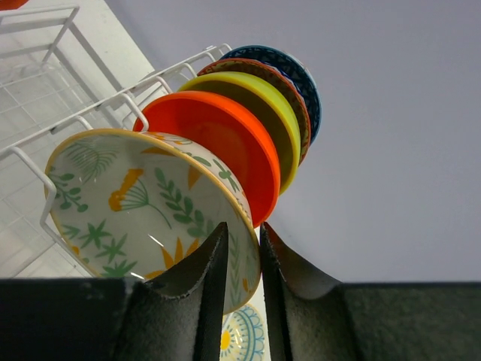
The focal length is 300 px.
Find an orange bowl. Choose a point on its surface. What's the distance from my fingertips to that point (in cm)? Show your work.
Where the fingertips would meet: at (243, 220), depth ≈ 14.9 cm
Orange bowl: at (206, 118), depth ≈ 19.0 cm
Forward = object depth - fingertip depth = 19.0 - 14.9 = 4.1 cm
Right of the fingertips ≈ -2.4 cm
Down from the fingertips ≈ -6.1 cm
Distance = sqrt(forward^2 + right^2 + down^2) = sqrt(4.1^2 + (-2.4)^2 + (-6.1)^2) = 7.7 cm
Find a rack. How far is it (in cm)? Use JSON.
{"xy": [50, 101], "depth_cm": 41.1}
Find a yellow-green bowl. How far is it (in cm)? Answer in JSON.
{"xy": [248, 89], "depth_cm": 19.5}
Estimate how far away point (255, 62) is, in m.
0.222
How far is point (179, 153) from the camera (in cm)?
12.6
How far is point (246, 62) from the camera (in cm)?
22.3
